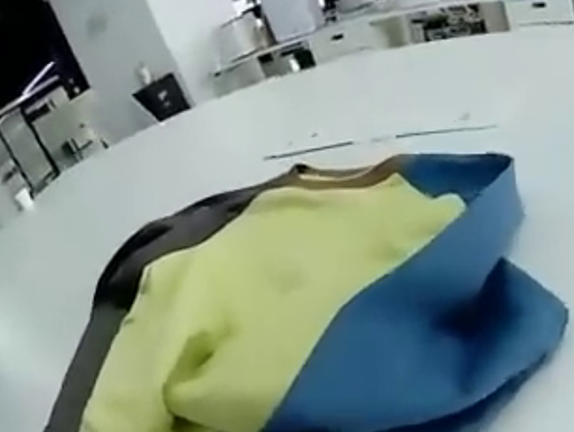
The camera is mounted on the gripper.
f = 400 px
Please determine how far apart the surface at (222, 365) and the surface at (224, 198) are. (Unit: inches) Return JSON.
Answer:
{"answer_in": 11.2}
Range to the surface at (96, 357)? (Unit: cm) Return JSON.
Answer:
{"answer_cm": 29.8}
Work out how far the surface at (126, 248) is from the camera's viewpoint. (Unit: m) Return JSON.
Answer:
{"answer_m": 0.370}
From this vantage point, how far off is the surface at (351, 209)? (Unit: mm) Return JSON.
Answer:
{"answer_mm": 314}
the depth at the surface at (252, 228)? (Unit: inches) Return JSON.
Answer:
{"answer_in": 14.0}
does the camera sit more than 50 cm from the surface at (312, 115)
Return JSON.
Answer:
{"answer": true}
